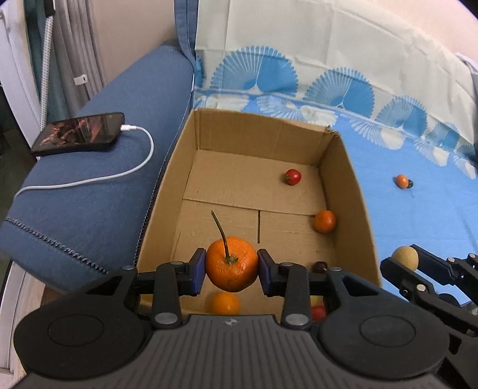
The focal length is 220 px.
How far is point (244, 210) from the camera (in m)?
0.39
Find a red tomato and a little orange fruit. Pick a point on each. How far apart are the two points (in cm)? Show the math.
Red tomato: pixel (292, 176), depth ≈ 40.6 cm
Little orange fruit: pixel (324, 222), depth ≈ 34.6 cm
Offset across the image ≈ 9.0 cm
Depth offset = 40.6 - 34.6 = 6.0 cm
Total distance = √(offset across the image² + depth offset²) = √(9.0² + 6.0²) = 10.8 cm
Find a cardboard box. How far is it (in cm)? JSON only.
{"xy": [229, 162], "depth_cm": 44.2}
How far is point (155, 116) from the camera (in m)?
0.37
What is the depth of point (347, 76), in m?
0.57
